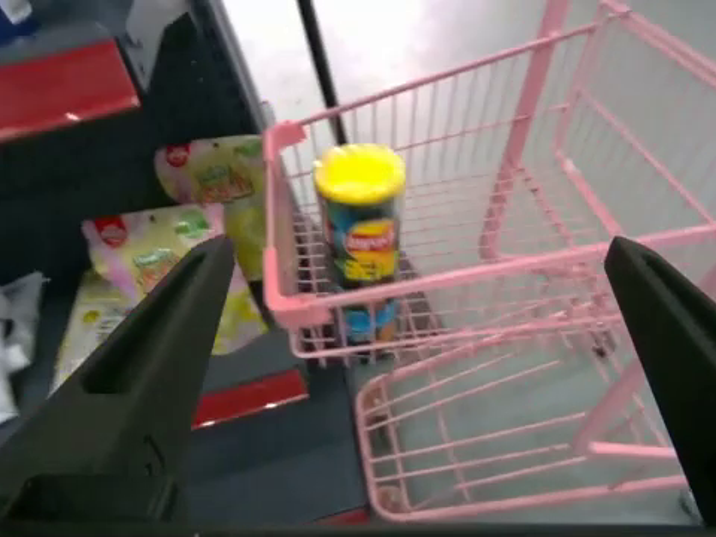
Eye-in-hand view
The yellow-lidded chip can near 358,237 is how far from the camera? No need to be exact.
Answer: Approx. 39 cm
Please estimate how far the surface at 439,32 lies from the surface at 625,510. No need to be exact.
Answer: Approx. 212 cm
Between the surface at 145,30 and the surface at 621,63, what's closest to the camera?
Answer: The surface at 145,30
quick q: the surface at 254,120 farther from cam than the surface at 439,32? Yes or no?
Answer: No
What's the depth of the surface at 163,91 in this frame? No need to be exact.
Answer: Approx. 66 cm
